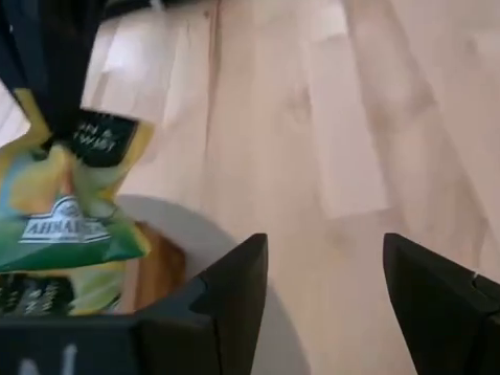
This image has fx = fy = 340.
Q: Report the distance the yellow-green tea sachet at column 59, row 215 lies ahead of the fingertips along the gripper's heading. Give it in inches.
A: 0.6 in
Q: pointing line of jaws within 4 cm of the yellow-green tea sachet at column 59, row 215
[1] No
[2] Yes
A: 1
